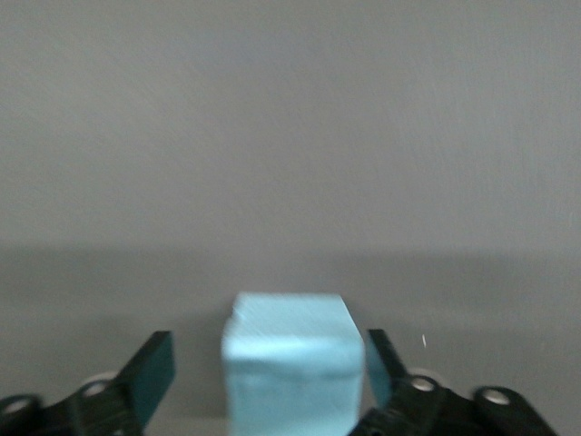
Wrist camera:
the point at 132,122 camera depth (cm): 19.5
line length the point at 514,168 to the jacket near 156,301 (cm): Can't see any jacket.
